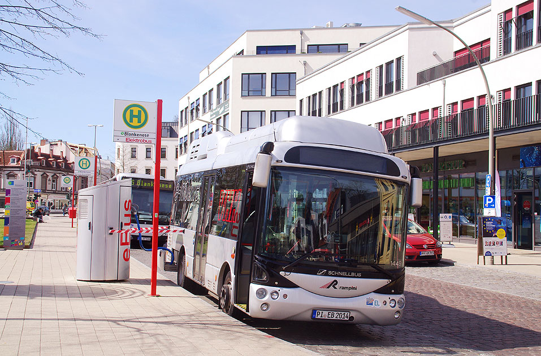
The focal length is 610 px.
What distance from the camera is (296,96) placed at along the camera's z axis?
50781mm

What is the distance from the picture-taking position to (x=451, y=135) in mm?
28266

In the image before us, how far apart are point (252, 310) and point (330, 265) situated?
118cm

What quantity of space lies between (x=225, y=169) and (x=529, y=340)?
17.5 feet

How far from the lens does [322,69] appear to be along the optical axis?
150 ft

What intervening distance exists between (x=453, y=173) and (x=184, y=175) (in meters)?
22.3

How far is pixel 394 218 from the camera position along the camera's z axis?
8.38 m

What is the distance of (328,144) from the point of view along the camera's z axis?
874cm

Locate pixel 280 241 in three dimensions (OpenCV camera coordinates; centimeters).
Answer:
(13, 83, 801)

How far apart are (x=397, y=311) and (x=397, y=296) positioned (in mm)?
205

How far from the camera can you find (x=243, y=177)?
8.99 meters

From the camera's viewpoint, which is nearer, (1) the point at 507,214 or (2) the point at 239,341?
(2) the point at 239,341

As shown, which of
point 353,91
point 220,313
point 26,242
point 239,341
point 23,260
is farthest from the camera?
point 353,91

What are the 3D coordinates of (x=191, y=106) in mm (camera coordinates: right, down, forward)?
(-9551, -8692, 73562)

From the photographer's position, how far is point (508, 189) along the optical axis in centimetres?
2808

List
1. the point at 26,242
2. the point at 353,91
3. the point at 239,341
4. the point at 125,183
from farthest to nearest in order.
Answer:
1. the point at 353,91
2. the point at 26,242
3. the point at 125,183
4. the point at 239,341

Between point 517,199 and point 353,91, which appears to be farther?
point 353,91

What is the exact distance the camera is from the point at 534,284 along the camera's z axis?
15836 mm

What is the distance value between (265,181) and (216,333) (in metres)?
1.98

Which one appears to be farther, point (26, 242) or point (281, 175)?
point (26, 242)

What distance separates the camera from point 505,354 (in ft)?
25.1

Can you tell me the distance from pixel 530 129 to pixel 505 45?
6836 mm

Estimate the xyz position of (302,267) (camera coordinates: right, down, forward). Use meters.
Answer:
(0.41, 1.16, 7.86)
